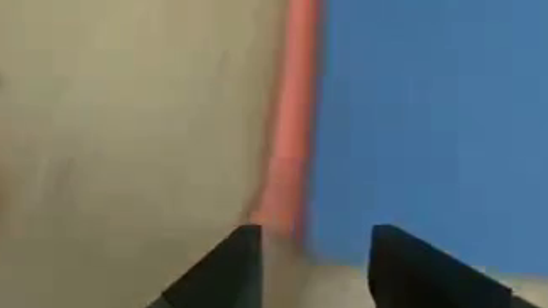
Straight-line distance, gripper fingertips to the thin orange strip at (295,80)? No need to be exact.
Approx. 0.05 meters
